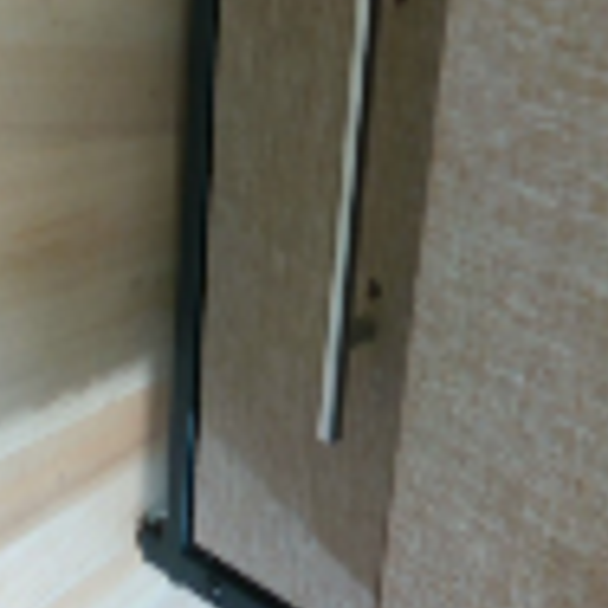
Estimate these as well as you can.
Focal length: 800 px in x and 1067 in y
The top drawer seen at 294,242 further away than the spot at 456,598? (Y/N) Y
